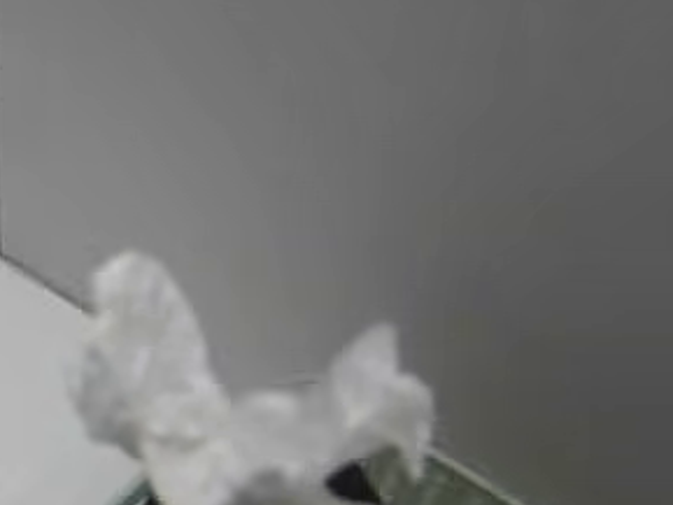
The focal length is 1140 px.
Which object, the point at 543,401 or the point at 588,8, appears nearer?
the point at 588,8

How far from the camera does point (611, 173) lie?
0.298 meters

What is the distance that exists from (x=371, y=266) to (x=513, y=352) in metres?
0.052

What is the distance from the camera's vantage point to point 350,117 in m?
0.333

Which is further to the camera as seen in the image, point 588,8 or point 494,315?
point 494,315

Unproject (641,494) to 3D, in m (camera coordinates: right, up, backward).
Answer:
(0.097, -0.078, -0.370)

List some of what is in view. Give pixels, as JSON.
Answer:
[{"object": "wad", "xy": [257, 487]}]

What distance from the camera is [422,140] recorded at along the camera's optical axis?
0.324m

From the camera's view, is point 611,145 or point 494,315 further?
point 494,315

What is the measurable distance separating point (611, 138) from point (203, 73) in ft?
0.419

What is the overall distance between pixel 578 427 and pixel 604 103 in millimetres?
122

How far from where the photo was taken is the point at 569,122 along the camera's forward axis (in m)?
0.295

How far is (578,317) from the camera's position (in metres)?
0.336

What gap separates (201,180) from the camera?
0.387m

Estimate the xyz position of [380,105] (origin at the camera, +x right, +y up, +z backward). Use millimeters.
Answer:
(12, 41, -324)

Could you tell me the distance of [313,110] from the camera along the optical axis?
338 millimetres

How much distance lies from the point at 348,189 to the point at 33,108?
0.427 ft

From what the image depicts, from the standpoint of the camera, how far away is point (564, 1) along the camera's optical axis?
27.4 cm
